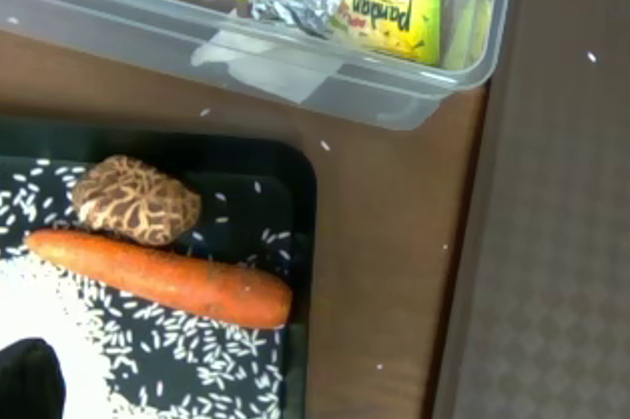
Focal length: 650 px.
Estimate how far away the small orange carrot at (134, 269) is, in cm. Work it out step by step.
Actual span ~ 13.8 cm
Edge pixels: (27, 242), (290, 308)
Span in pixels = sqrt((290 - 27)**2 + (308 - 242)**2) = 271 px
Depth = focal length * actual span / span in pixels = 650 * 13.8 / 271 = 33.1 cm
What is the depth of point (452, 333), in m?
0.360
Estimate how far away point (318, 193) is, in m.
0.377
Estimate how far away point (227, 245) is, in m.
0.356
